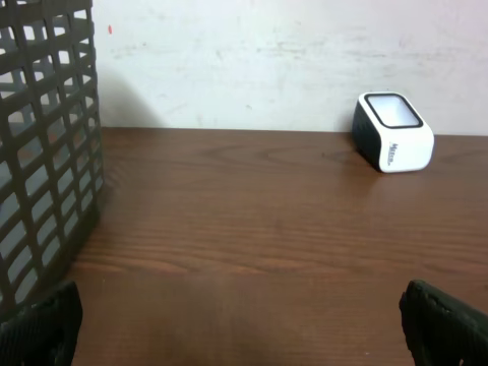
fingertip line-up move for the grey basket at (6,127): 14.1 cm left, 1.5 cm up
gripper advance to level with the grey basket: 12.4 cm
